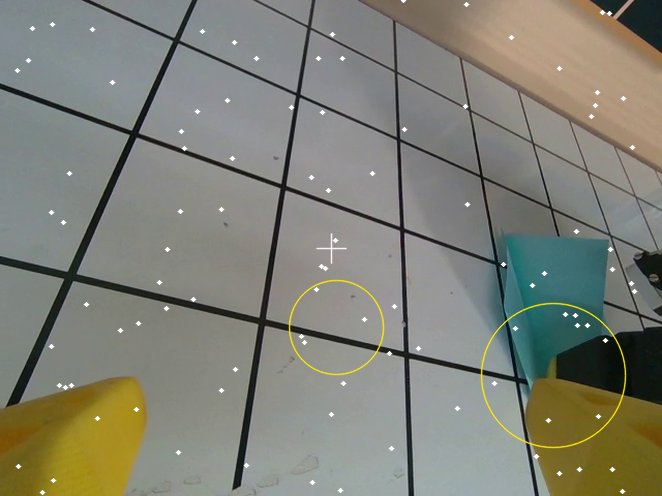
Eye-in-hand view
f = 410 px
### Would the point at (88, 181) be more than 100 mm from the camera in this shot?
Yes

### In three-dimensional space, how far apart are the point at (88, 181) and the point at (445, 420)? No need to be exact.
About 256 mm, straight-line.

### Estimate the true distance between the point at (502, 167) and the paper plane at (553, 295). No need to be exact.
I get 161 mm.

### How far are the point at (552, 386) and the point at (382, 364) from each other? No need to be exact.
Looks like 177 mm.

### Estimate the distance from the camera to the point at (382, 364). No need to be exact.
It's 257 mm away.

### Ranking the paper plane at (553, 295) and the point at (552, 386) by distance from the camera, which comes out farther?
Looks like the paper plane at (553, 295).

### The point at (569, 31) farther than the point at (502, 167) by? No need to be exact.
78 mm, approximately.

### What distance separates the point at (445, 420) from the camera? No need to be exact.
I'd say 259 mm.

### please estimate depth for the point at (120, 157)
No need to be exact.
240 mm or so.

